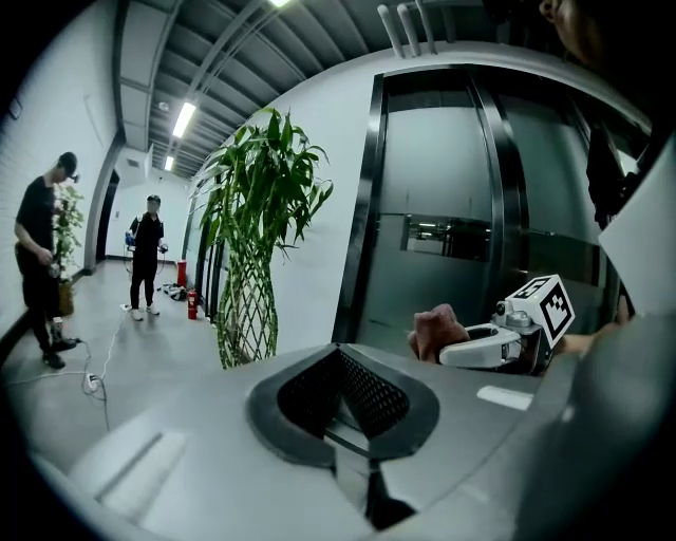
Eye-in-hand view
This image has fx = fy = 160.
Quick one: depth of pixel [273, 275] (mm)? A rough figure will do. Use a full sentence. From the viewpoint of this photo, pixel [273, 275] is 1123 millimeters away.
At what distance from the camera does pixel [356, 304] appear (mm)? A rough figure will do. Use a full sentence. Along the camera's viewing axis, pixel [356, 304] is 814 millimeters out.
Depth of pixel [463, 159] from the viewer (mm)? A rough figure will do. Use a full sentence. In camera coordinates, pixel [463, 159] has a depth of 626 millimeters.
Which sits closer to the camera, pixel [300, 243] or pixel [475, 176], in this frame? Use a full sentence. Looking at pixel [300, 243] and pixel [475, 176], what sits nearer the lens is pixel [475, 176].
